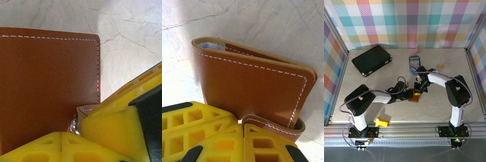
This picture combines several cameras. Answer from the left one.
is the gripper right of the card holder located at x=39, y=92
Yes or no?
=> Yes
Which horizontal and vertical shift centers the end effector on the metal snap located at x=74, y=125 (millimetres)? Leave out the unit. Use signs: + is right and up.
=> +8, +3
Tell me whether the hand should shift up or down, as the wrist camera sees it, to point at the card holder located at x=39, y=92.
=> up
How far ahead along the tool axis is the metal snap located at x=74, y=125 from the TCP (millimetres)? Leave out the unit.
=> 10
